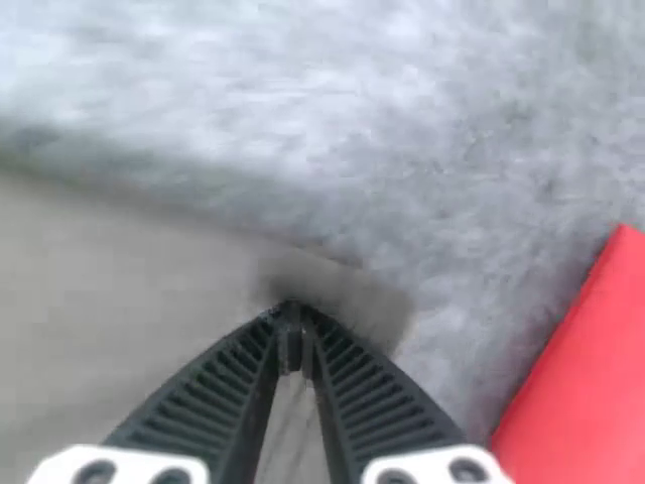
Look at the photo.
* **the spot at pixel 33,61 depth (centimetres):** 12.1
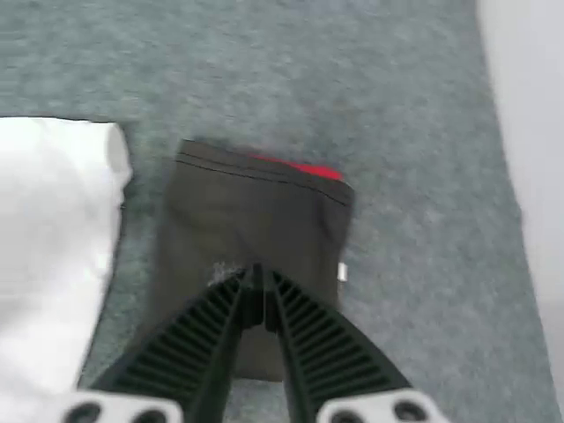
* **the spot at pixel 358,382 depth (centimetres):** 8.3
